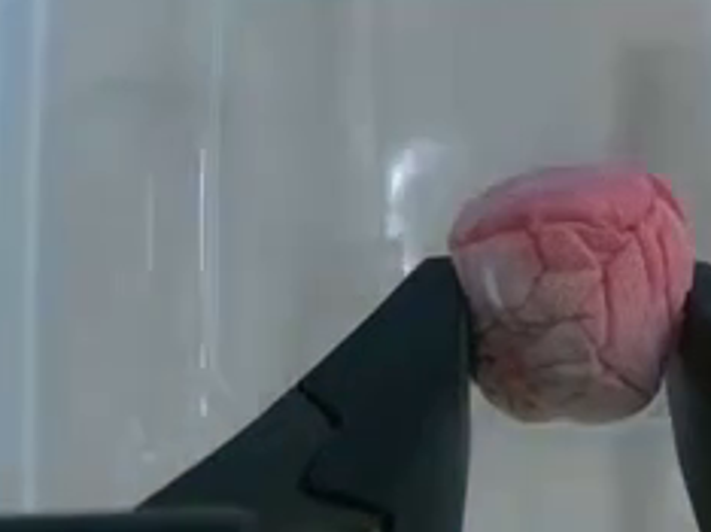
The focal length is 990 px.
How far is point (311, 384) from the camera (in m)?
0.074
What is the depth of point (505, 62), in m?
0.228
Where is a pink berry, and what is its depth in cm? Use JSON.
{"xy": [572, 290], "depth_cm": 9.3}
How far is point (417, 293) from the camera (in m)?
0.095
